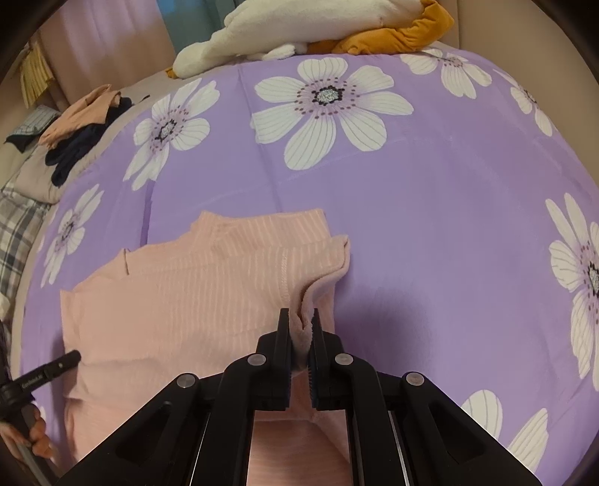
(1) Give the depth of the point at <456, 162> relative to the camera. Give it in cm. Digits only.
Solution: 19.8
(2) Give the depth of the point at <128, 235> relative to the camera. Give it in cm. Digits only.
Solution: 24.6
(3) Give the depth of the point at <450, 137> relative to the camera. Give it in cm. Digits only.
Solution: 21.6
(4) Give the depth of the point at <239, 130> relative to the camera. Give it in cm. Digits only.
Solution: 28.1
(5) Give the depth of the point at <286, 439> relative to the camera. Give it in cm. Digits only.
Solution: 11.6
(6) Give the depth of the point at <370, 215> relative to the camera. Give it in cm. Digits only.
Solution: 19.0
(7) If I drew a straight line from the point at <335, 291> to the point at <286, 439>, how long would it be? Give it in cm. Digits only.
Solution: 11.2
